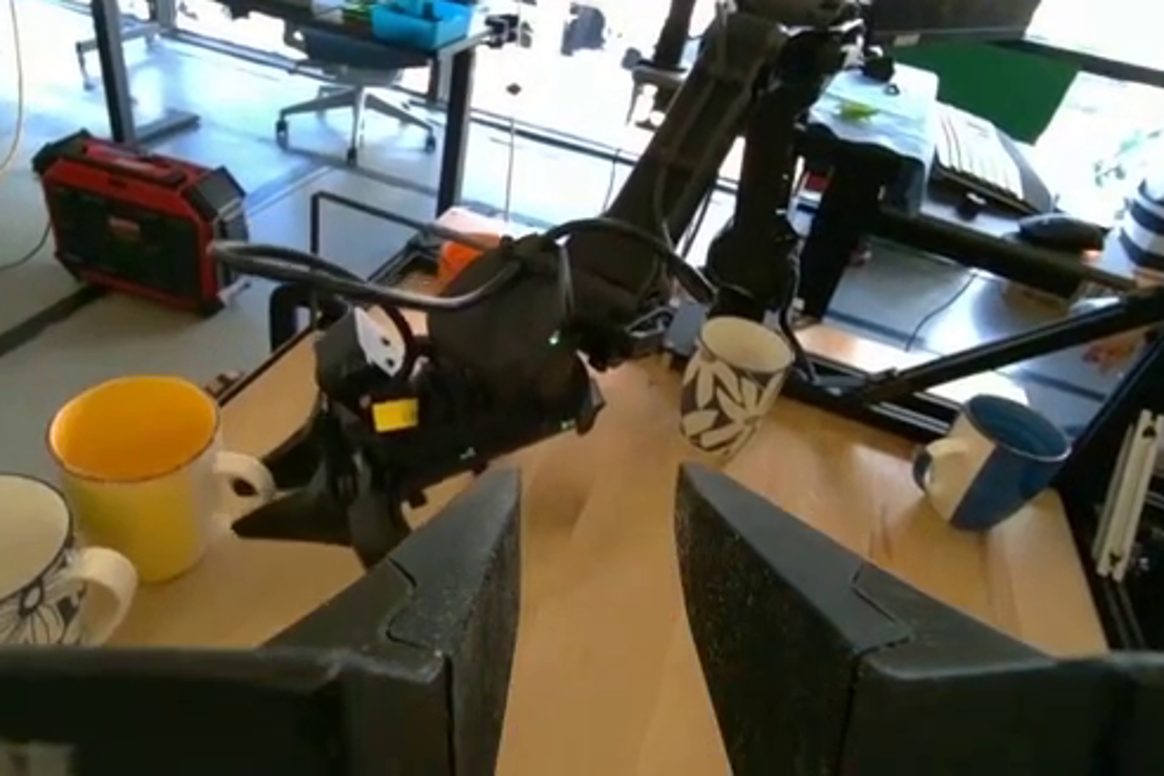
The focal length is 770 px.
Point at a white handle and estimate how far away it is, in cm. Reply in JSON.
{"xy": [110, 576], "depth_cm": 35.0}
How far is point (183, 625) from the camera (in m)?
0.44
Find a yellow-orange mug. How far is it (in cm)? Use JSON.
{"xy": [136, 408], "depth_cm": 44.6}
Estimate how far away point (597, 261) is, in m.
0.44
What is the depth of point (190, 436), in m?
0.45
